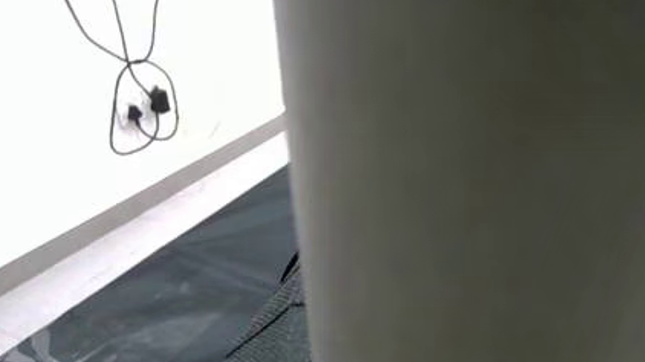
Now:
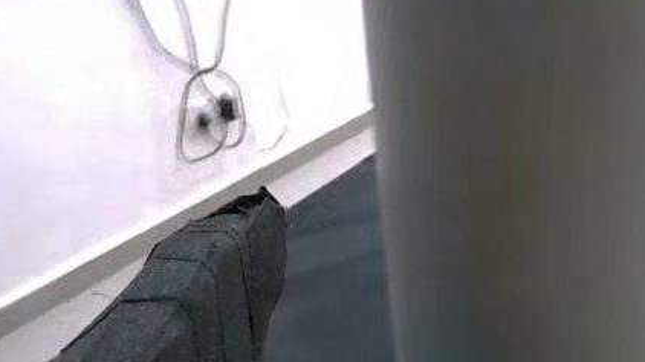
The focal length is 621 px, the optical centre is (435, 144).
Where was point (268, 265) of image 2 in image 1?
on the gripper
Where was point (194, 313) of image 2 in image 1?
on the gripper
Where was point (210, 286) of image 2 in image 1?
on the gripper
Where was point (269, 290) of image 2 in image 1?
on the gripper
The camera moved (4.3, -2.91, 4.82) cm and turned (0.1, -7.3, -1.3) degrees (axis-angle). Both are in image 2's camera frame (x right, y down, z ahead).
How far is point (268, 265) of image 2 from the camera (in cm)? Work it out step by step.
In image 1: it moves with the camera, so can't triangulate
Depth by eye ~ 9.6 cm
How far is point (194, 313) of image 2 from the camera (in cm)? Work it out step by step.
In image 1: it moves with the camera, so can't triangulate
Depth by eye ~ 7.2 cm
